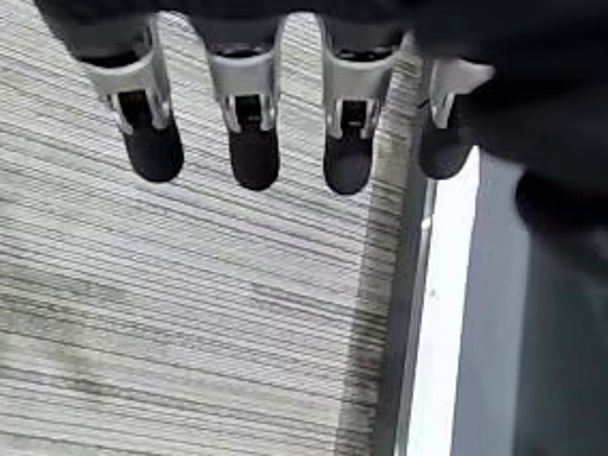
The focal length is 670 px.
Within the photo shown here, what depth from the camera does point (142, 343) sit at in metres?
0.60

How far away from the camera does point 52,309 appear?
58.3 centimetres

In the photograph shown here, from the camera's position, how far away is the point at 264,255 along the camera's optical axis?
668 millimetres

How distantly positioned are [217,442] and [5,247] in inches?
9.95

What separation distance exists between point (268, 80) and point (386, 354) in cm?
54.0

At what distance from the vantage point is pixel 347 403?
0.67 m

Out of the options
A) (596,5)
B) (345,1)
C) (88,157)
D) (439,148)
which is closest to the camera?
(596,5)

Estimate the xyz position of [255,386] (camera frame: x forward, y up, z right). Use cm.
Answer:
(63.6, -15.3, -4.7)

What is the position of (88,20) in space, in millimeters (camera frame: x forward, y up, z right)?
(92, 27, -28)

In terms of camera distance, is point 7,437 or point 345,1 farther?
point 7,437

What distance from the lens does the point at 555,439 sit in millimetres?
578

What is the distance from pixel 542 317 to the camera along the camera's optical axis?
23.57 inches

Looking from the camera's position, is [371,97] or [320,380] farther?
[320,380]

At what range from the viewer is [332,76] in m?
0.16

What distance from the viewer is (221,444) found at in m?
0.61

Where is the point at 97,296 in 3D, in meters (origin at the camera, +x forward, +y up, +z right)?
(0.599, -0.062, -0.184)

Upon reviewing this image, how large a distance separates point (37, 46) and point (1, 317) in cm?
24.7

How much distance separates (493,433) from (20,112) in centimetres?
49.9

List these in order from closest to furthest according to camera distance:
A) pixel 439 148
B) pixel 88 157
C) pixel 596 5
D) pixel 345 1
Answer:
pixel 596 5 → pixel 345 1 → pixel 439 148 → pixel 88 157

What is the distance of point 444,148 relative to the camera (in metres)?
0.15

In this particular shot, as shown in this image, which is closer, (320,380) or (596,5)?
(596,5)

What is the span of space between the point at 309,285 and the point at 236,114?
503 mm

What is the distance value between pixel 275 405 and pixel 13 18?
1.404 ft
